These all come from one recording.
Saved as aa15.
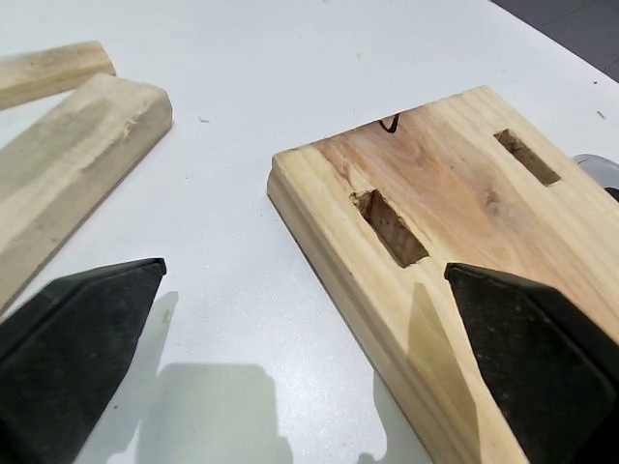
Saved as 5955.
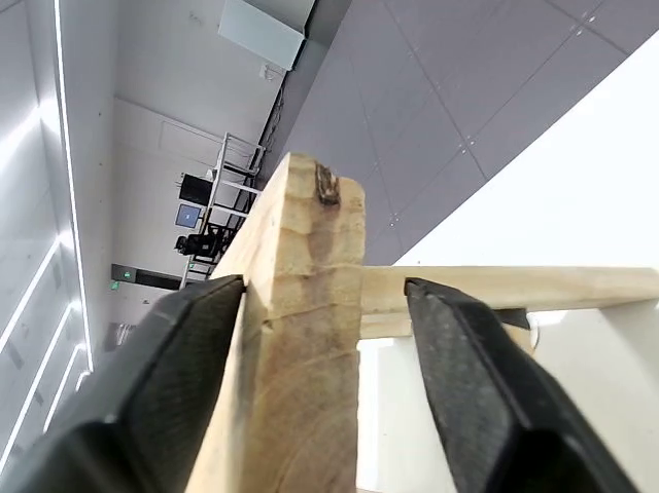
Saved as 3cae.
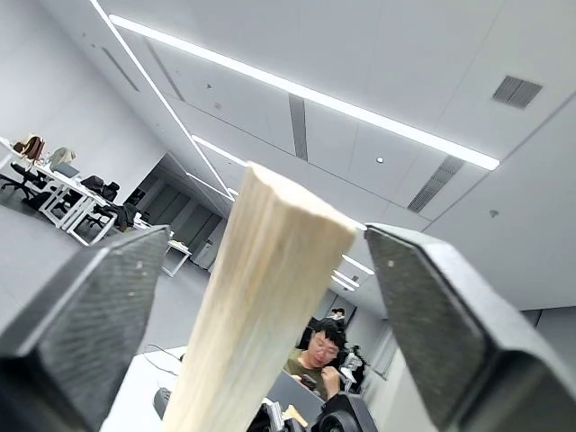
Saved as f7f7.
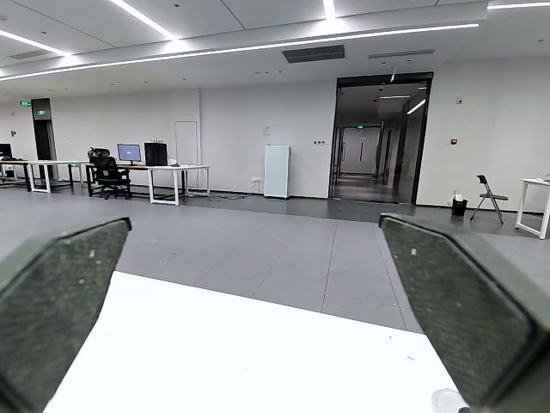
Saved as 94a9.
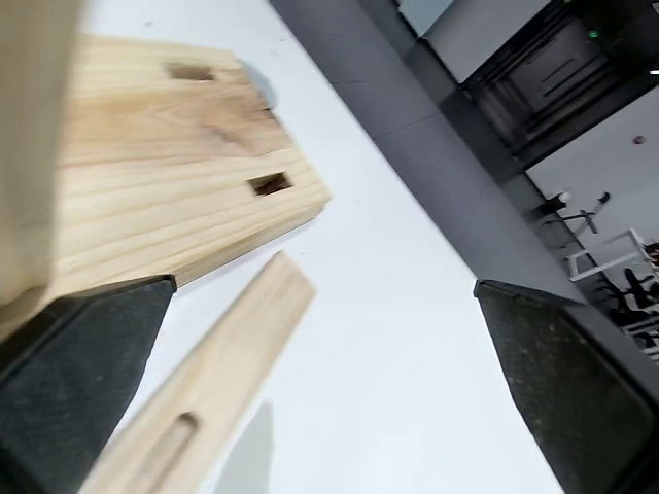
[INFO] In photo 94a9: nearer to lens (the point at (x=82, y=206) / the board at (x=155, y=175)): the point at (x=82, y=206)
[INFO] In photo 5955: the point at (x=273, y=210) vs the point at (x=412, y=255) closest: the point at (x=273, y=210)
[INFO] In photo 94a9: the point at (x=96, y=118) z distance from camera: 14.8 cm
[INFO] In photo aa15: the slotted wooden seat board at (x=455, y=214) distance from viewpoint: 13.0 cm
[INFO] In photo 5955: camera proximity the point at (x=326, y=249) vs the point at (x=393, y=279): the point at (x=326, y=249)
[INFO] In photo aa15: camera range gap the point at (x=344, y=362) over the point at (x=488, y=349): 3.7 cm
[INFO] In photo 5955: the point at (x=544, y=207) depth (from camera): 24.3 cm
